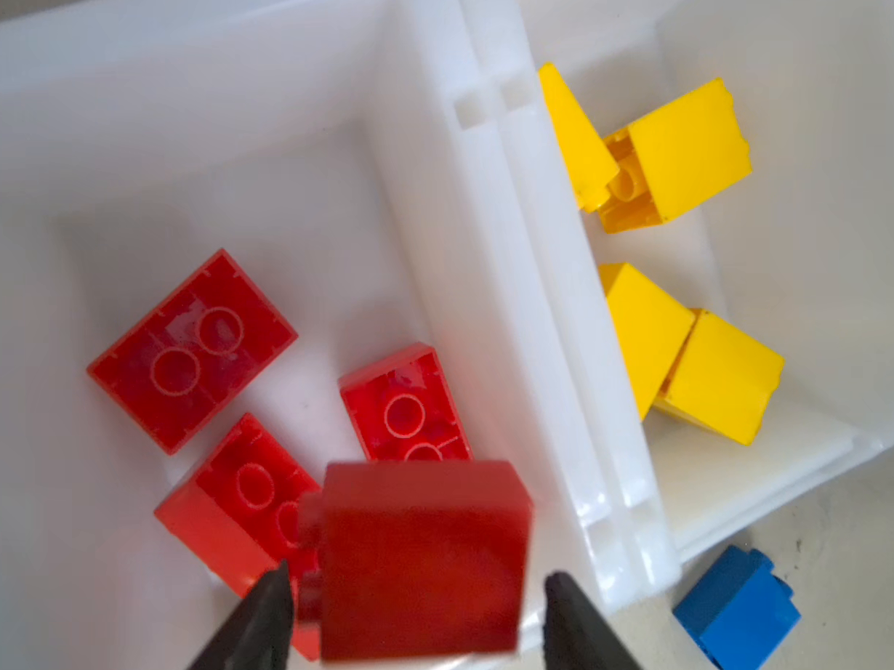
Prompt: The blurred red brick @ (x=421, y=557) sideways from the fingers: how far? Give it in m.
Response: 0.001 m right

